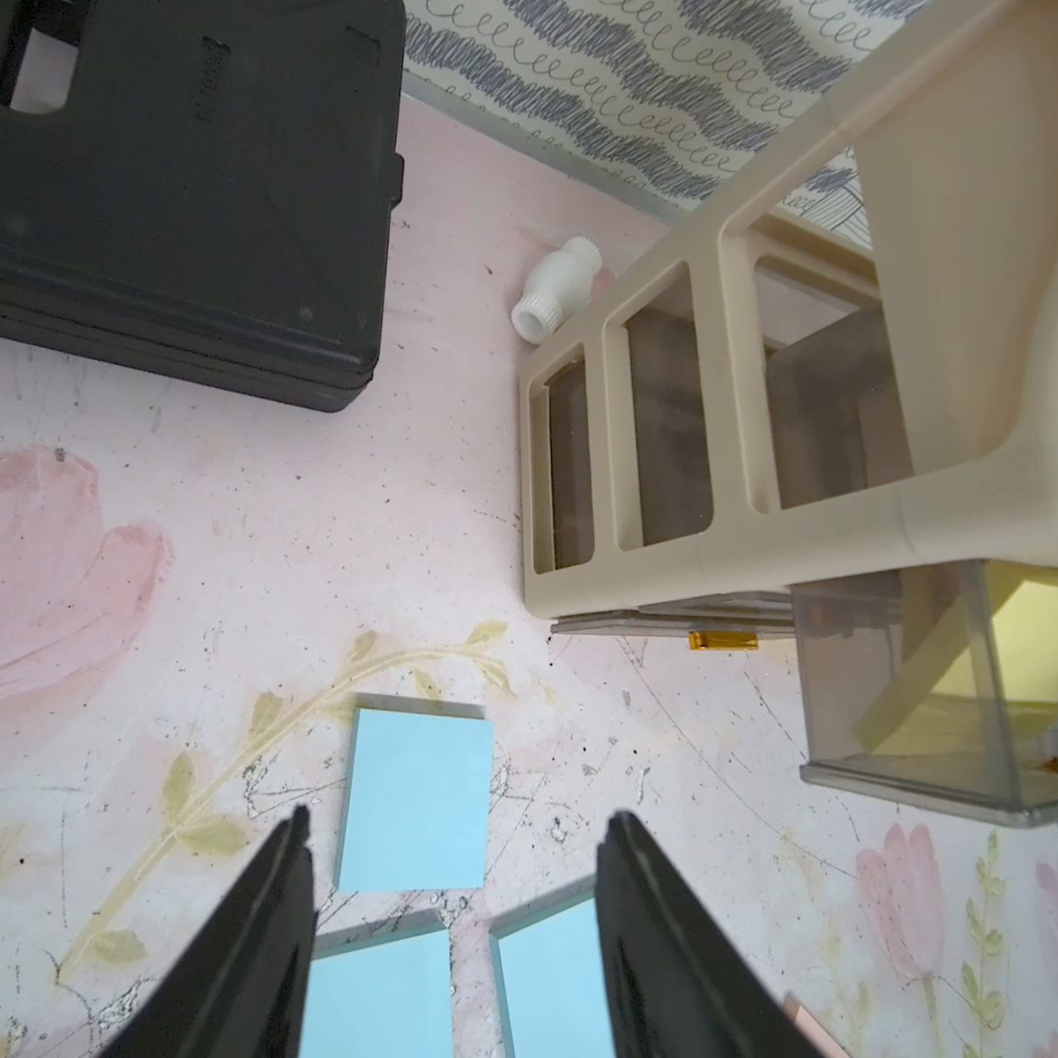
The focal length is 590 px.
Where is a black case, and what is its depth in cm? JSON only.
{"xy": [160, 226], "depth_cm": 24.9}
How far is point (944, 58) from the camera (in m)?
0.181
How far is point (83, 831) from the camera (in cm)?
24.7
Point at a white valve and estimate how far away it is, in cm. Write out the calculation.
Location: (560, 280)
Edges: (514, 325), (598, 250)
Size in the image = sqrt((598 - 514)^2 + (325 - 250)^2) = 113 px
True size: about 7.4 cm
Depth = focal length * true size / size in the image = 590 * 7.4 / 113 = 38.6 cm
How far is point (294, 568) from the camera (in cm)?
30.8
